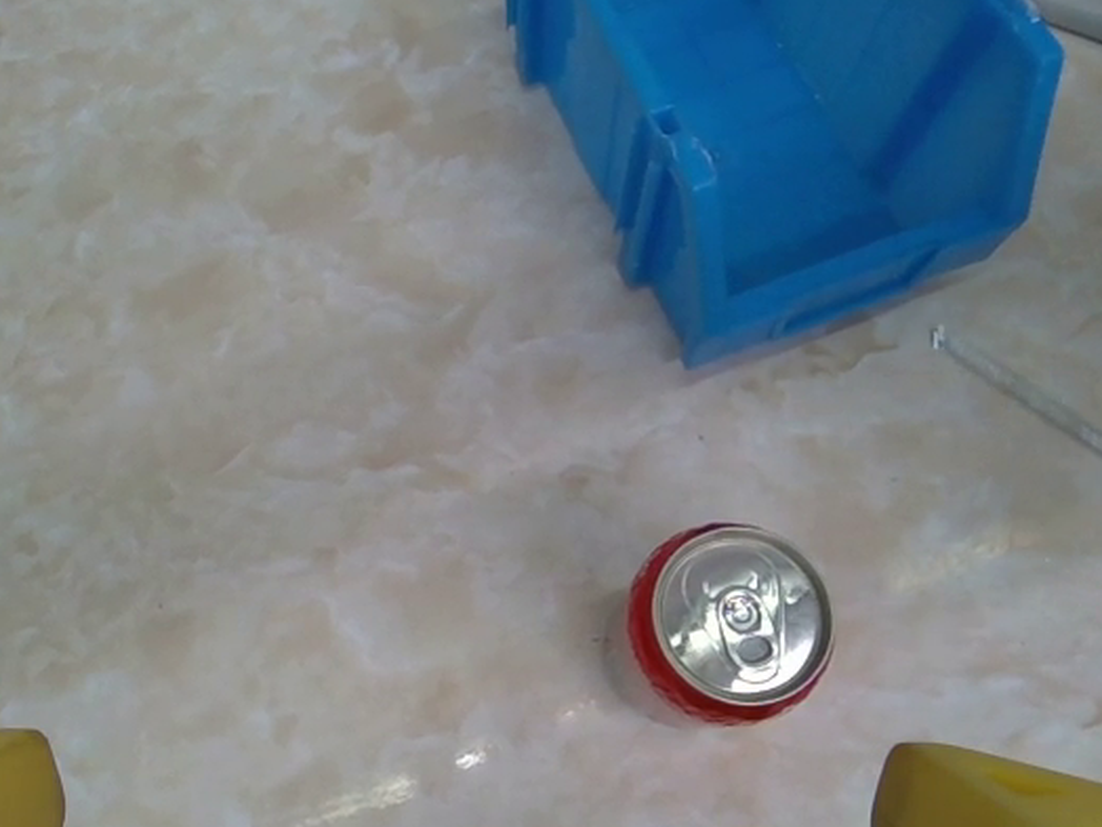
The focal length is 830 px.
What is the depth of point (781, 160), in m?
0.428
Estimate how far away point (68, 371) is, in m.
0.425
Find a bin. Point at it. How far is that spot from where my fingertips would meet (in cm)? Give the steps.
Where the fingertips would meet: at (466, 780), depth ≈ 9.4 cm
Bin: at (789, 135), depth ≈ 43.2 cm
Ahead = object depth - fingertip depth = 43.2 - 9.4 = 33.8 cm
Right of the fingertips ≈ 17.3 cm
Down from the fingertips ≈ -21.5 cm
Total distance = √(ahead² + right² + down²) = √(33.8² + 17.3² + (-21.5)²) = 43.6 cm
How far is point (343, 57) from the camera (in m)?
0.472
